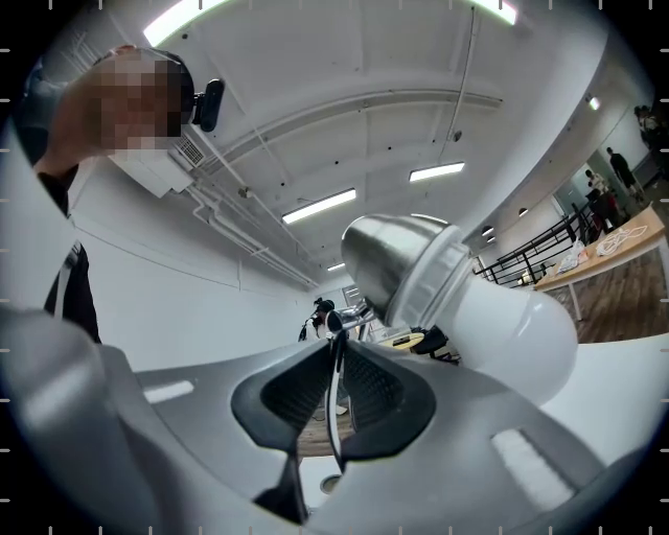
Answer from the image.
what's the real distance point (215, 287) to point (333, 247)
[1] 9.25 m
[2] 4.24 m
2
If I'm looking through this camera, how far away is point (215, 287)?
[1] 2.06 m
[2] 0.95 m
1
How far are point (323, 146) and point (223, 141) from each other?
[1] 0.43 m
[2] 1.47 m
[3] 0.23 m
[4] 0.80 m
2
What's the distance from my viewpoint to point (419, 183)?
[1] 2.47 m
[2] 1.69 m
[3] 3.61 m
3
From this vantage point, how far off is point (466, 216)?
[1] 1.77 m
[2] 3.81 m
2
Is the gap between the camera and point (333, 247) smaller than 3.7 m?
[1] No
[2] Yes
1
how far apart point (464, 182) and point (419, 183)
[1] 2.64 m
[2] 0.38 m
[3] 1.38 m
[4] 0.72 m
3
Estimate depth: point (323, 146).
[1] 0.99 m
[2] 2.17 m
2
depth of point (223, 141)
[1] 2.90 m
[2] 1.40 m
2
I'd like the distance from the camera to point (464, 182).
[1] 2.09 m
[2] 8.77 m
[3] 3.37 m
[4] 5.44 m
3
